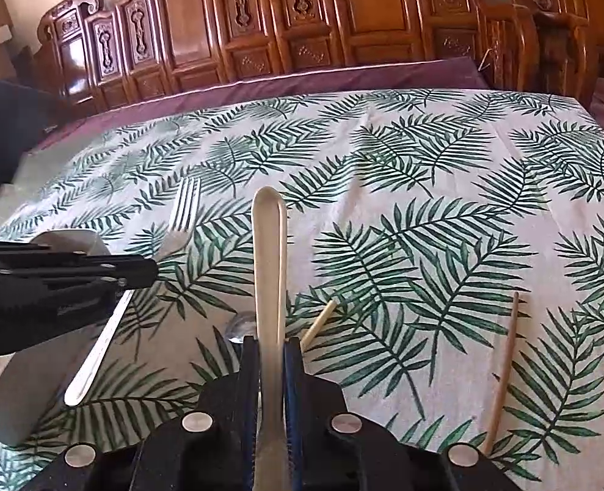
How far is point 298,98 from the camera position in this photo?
608mm

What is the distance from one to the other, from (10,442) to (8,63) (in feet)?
7.135

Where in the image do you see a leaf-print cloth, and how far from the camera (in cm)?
(425, 187), 35.1 cm

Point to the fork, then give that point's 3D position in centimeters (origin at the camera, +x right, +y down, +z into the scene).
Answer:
(181, 211), at (-13.4, -3.8, 40.4)

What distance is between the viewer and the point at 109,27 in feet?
4.272

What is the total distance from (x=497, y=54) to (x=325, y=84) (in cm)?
48.6

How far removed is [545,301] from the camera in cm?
22.4

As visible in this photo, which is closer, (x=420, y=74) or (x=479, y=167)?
(x=479, y=167)

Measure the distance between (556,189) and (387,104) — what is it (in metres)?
0.289

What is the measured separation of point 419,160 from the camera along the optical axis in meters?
0.390

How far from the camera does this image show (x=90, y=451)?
6.2 centimetres

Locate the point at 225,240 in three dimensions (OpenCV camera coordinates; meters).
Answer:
(-0.070, -0.004, 0.341)

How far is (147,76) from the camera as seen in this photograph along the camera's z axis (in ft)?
4.508

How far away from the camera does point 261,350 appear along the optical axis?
11.8 centimetres

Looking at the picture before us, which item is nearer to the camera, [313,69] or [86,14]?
[313,69]

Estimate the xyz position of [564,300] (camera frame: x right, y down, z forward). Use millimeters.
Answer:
(190, 37, 220)

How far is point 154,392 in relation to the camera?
230 millimetres

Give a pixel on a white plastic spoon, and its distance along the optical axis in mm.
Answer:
(269,260), 133 mm

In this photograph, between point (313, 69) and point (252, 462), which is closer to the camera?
point (252, 462)

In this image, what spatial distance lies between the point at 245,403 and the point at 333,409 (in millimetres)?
22
